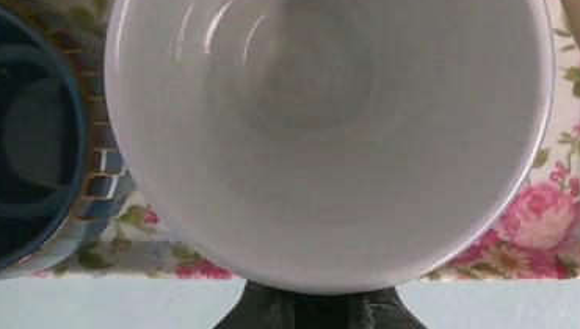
Next: the spot at 312,260 or the spot at 267,21, which is closer to the camera?

Going with the spot at 312,260.

How far does the spot at 359,127 lie from the point of view of this shot in centimeters? A rough figure will do.

Depth: 14 cm.

What's the distance between the spot at 235,32 and the spot at 312,260 in centimeters? A rough figure will do.

Best guess: 5 cm.

How far does the camera sit from the spot at 558,300 in centimeters? A rough figure will do.

Roughly 25 cm.

